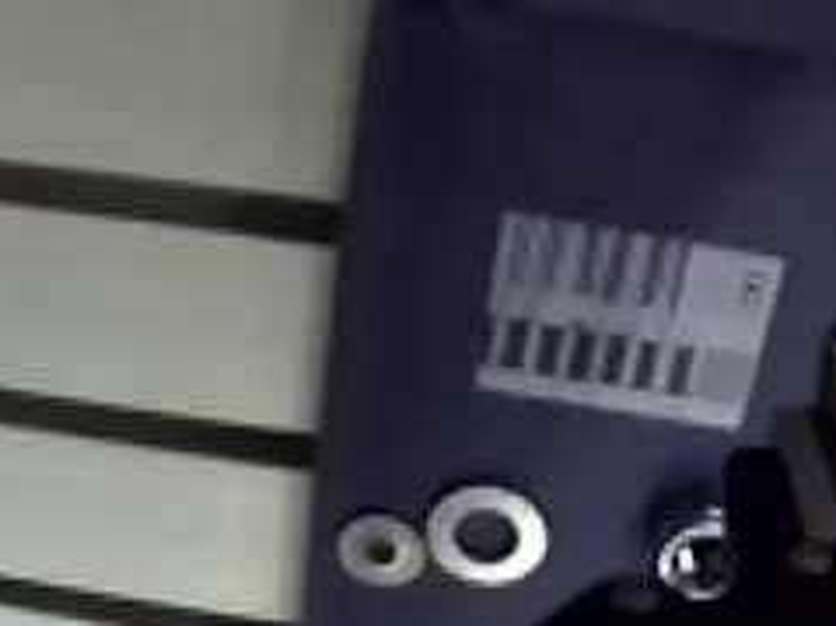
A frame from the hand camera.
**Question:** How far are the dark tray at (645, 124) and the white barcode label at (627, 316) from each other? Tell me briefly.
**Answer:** Around 3.6 centimeters.

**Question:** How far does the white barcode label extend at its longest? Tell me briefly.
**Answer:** About 5.1 centimeters.

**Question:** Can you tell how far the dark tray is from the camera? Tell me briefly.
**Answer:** 22.4 centimeters.

